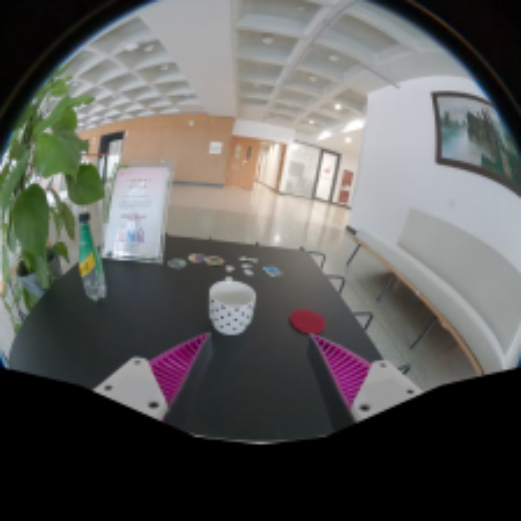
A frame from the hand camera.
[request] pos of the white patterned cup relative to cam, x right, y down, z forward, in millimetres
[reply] (-45, 100, 357)
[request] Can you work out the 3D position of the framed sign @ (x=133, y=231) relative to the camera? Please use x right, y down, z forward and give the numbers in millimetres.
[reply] (-410, -92, 560)
